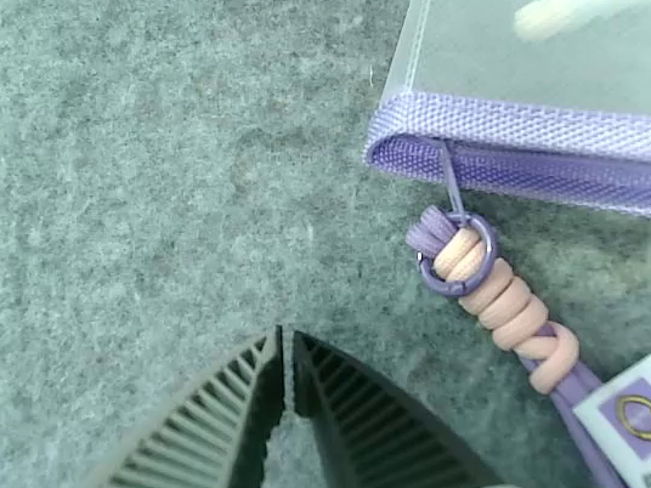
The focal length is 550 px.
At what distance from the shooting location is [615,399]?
0.133 metres

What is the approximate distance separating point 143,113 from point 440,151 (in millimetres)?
96

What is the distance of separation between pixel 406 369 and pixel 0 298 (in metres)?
0.122

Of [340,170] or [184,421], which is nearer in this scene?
[184,421]

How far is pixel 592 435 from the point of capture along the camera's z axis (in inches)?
5.19

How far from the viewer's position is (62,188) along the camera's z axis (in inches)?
6.85

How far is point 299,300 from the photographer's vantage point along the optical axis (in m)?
0.156

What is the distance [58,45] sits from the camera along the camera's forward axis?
7.45 inches

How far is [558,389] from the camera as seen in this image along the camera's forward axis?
13.7cm

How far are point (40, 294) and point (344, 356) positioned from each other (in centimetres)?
10.1

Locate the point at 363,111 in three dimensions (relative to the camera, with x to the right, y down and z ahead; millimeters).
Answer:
(12, -41, 171)

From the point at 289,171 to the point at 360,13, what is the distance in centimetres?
5.9

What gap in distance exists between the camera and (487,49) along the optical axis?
173 millimetres

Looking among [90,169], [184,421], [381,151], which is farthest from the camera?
[90,169]

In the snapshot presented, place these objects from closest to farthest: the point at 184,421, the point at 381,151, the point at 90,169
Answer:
the point at 184,421
the point at 381,151
the point at 90,169

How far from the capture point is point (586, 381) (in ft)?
0.446

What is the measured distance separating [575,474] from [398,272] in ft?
0.221

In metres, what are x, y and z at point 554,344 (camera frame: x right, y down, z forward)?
(0.057, 0.025, 0.135)

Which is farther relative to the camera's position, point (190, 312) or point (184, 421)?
point (190, 312)

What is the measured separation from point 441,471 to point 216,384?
4.5 centimetres

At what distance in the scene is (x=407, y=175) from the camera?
15.1 cm

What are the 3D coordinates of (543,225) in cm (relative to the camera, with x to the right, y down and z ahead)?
(6.1, -0.5, 15.4)

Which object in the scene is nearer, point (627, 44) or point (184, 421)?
point (184, 421)
